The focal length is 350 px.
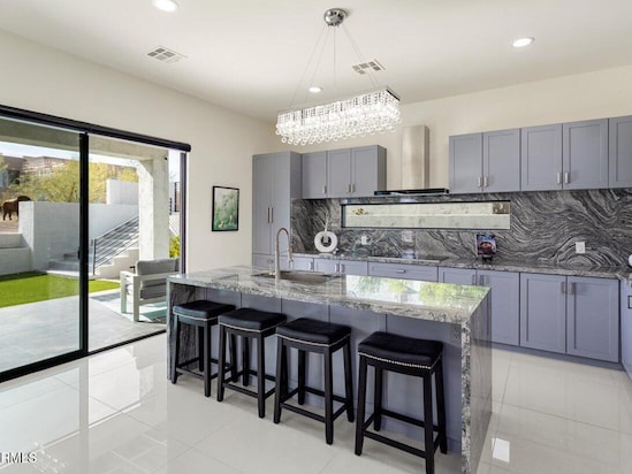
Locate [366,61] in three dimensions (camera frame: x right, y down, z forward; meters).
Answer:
(0.52, -1.80, 3.60)

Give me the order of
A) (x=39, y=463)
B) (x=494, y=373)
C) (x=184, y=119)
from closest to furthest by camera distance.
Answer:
(x=39, y=463) < (x=494, y=373) < (x=184, y=119)

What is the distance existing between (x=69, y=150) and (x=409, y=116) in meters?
4.09

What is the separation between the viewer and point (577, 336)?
3.46m

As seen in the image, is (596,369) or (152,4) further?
(596,369)

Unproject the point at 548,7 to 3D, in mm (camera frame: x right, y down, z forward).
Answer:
(1776, -1754, 2645)

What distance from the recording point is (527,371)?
3.34 meters

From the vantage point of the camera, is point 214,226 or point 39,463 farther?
point 214,226

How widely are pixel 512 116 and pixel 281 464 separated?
4343mm

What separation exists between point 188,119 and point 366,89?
2342 mm

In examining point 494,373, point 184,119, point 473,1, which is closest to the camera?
point 473,1

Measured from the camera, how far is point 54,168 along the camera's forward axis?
11.7 feet

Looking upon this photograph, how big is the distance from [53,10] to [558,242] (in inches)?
207

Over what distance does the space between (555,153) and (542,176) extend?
262 millimetres

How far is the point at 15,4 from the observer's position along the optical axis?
106 inches

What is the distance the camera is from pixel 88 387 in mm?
3061

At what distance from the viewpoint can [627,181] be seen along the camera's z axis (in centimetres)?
342

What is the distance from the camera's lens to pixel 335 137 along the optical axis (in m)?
3.10

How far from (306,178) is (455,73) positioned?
2492 millimetres

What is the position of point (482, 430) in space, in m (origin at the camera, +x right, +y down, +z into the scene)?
(1.06, 1.24, 2.24)

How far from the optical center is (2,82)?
10.1 ft

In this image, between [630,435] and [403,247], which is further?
[403,247]

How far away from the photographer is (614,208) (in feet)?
12.1
